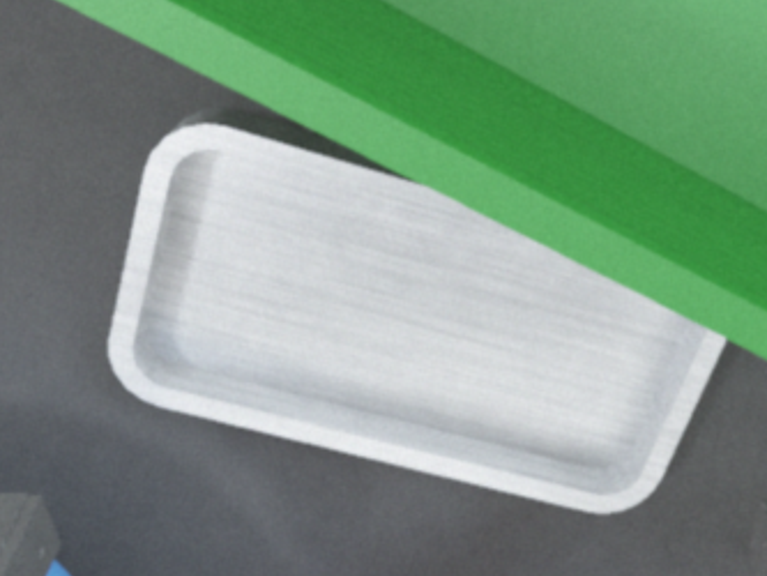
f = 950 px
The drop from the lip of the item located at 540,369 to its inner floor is 0.008 m.
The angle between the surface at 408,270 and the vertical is 90°.
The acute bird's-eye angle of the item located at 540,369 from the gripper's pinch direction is 18°.
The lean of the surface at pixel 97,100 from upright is 90°.
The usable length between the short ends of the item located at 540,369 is 0.086 m.
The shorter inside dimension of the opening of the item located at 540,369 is 0.040 m.
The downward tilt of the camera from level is 67°.
